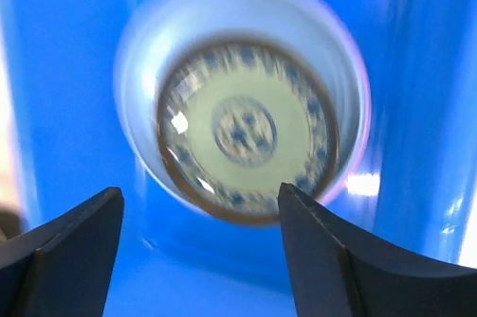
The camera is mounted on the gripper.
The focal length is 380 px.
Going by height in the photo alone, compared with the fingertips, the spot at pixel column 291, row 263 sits lower.
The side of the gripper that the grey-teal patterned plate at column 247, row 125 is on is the right.
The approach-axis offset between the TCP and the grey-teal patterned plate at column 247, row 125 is 12.7cm.
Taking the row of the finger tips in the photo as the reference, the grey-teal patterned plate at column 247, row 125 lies above it.
